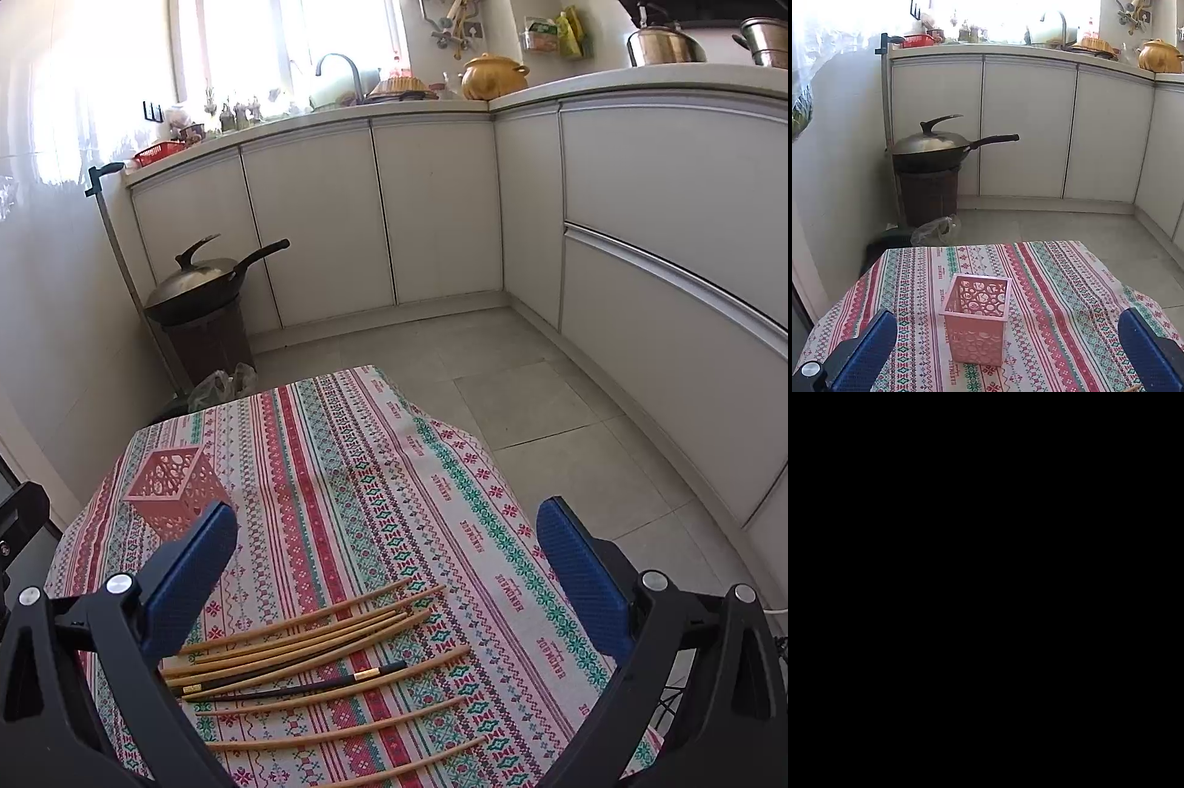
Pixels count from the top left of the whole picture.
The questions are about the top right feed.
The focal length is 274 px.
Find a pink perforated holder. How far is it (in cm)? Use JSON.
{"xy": [977, 319], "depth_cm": 29.2}
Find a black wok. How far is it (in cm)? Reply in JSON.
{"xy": [938, 146], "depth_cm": 86.8}
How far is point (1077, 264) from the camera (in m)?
0.553
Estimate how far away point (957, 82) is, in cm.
100.8
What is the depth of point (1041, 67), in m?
0.998
